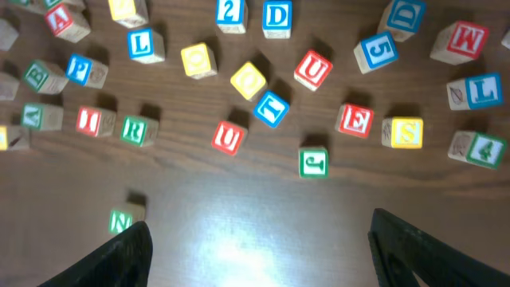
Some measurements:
Determine if the green-faced cube at pixel (314, 159) is positioned left of the end effector. (yes/no)
Answer: No
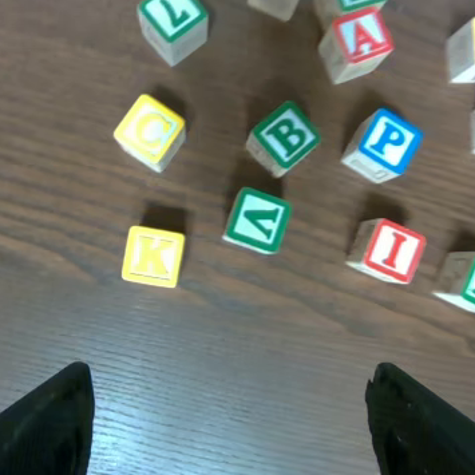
Determine if the red-faced cube at pixel (387, 249) is positioned left of the end effector. (yes/no)
Answer: No
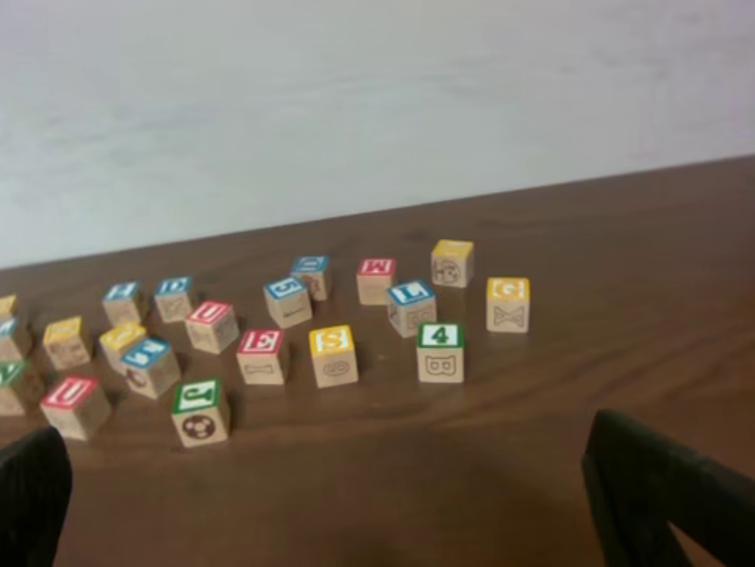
Determine if the red-faced cube at pixel (74, 407) is positioned left of the end effector. (yes/no)
Answer: Yes
